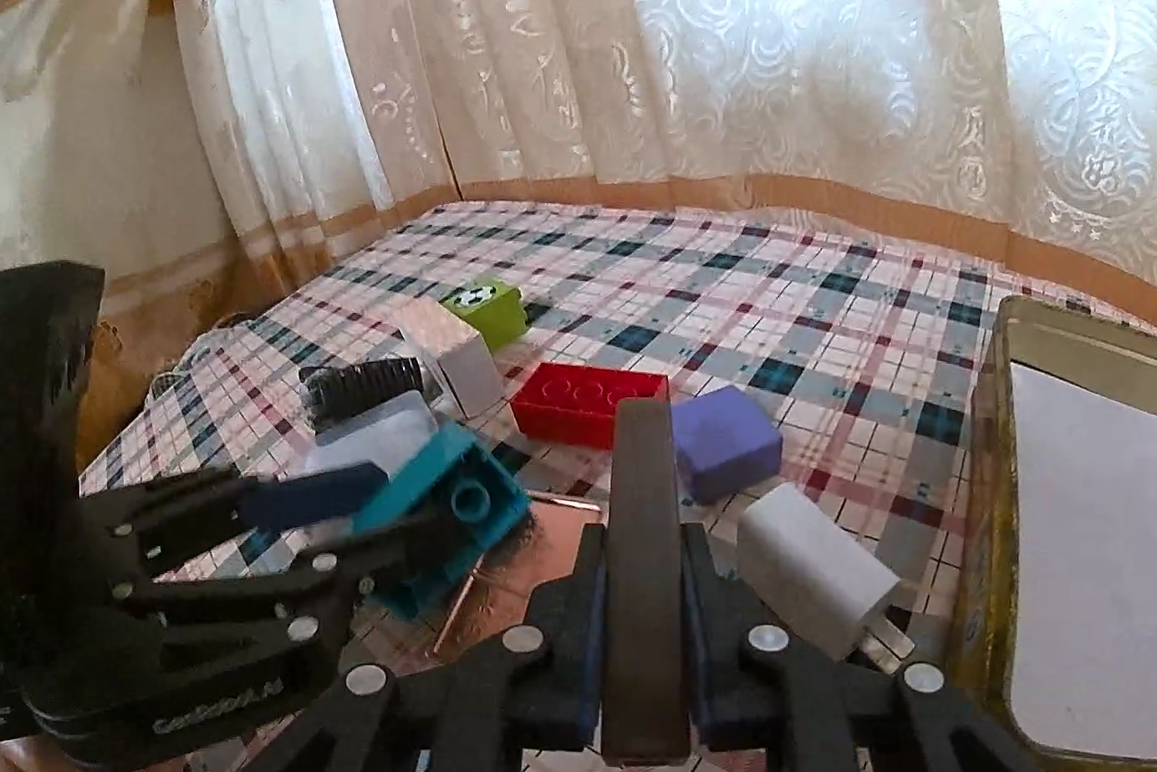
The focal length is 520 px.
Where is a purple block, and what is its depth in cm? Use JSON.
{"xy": [726, 443], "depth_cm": 18.9}
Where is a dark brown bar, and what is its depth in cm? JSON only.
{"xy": [643, 727], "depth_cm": 7.8}
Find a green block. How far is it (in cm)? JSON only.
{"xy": [490, 304], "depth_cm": 28.5}
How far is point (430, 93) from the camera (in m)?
0.489
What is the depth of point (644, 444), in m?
0.134
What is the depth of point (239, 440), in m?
0.273
